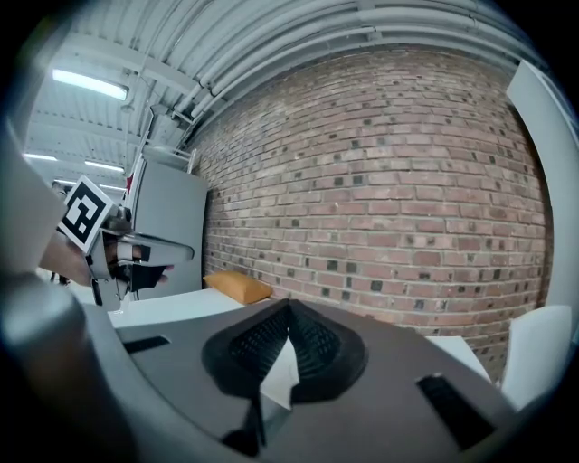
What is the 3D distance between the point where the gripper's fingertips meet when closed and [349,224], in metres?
0.481

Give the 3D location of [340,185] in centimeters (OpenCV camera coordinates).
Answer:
(21.1, -19.6, 53.8)

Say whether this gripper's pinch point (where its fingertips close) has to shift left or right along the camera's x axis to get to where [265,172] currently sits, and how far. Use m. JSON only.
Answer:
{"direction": "left", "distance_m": 0.141}

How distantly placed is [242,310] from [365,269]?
0.512 m

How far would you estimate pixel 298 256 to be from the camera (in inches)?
24.33

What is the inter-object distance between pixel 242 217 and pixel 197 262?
55.0cm

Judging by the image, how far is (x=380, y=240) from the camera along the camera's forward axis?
453mm

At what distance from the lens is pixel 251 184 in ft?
2.651

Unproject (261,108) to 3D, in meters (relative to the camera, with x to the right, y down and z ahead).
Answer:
(-0.229, -0.986, 0.855)

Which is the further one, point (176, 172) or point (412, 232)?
point (176, 172)

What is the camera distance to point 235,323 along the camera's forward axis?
0.214ft

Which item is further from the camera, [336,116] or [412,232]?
[336,116]

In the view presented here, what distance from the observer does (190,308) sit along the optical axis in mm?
468

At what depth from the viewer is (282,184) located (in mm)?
688

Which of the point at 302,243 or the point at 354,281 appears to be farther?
the point at 302,243

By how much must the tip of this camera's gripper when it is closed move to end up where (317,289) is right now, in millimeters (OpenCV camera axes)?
(123, 200, 457)

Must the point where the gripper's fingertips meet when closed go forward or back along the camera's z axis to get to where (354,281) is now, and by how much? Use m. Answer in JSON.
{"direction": "forward", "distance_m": 0.385}

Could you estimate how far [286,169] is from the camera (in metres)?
0.682

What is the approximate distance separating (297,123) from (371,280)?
892mm

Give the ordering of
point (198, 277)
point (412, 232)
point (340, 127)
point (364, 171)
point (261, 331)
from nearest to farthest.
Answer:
point (261, 331) < point (412, 232) < point (364, 171) < point (340, 127) < point (198, 277)

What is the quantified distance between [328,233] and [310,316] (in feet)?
1.643

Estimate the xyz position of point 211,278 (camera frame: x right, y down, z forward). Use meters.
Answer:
(-0.454, 0.268, 0.691)

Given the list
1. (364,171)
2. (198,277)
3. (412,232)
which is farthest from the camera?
(198,277)

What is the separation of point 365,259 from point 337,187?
12.43 inches

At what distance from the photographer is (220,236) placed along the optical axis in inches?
37.45

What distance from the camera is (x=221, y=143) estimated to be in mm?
1101

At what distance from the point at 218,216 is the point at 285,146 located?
2.305 ft
